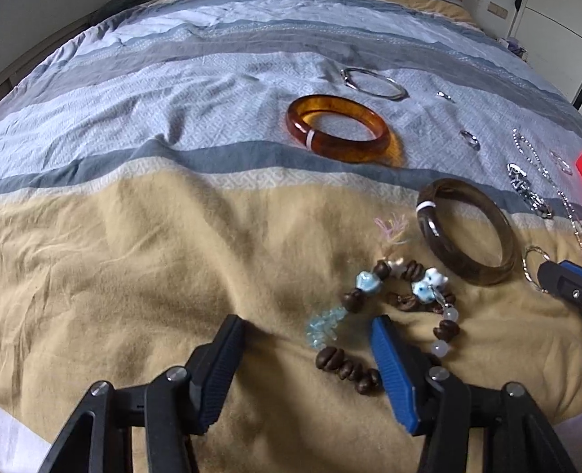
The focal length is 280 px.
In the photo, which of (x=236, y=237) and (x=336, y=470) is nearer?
(x=336, y=470)

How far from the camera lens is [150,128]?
0.606 feet

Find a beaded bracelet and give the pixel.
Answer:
(384, 305)

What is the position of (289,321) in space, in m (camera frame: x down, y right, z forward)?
(0.034, -0.001, 0.106)

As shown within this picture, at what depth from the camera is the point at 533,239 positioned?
0.469 ft

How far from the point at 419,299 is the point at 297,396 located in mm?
68

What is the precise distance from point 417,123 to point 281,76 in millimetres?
137

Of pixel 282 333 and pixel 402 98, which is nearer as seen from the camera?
pixel 282 333

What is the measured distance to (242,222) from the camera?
131 mm

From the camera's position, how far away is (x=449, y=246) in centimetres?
12.5

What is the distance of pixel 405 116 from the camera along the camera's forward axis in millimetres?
205

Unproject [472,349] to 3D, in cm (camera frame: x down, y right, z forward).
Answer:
(5.1, 8.1, 9.7)

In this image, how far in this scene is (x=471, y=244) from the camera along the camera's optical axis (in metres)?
0.138

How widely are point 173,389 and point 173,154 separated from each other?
5.77 inches

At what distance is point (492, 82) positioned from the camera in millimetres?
295

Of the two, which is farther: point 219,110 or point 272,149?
point 219,110

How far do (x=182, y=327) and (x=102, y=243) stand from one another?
0.248 ft

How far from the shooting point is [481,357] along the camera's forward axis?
0.094m
